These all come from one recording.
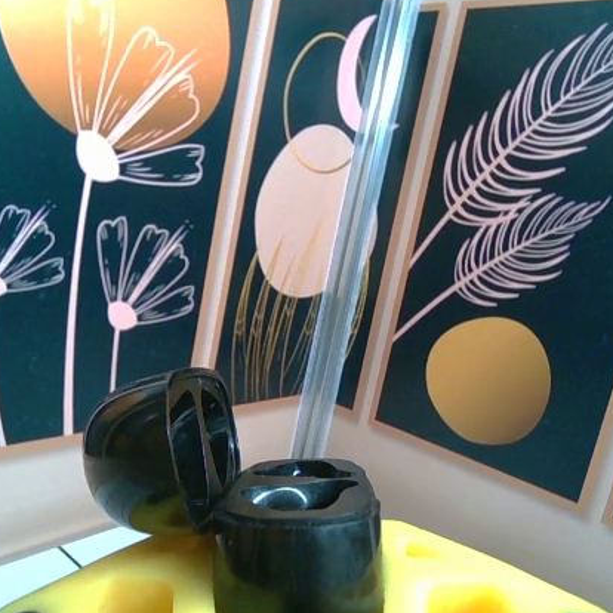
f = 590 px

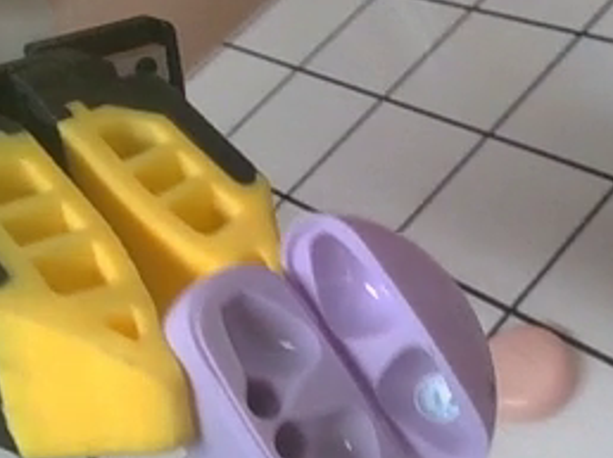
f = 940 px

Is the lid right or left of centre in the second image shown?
right
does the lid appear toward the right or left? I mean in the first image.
left
